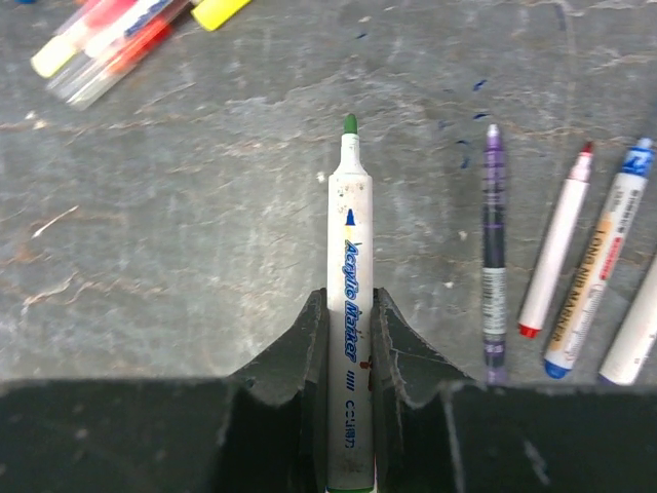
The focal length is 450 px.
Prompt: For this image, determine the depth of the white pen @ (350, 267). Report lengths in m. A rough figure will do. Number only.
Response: 0.12

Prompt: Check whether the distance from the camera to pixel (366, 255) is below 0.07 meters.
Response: no

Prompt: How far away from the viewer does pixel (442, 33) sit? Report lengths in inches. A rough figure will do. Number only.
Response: 8

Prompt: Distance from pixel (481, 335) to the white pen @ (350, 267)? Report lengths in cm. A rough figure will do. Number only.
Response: 11

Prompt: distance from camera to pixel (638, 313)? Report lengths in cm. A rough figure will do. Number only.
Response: 18

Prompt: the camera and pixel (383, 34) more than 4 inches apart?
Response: yes

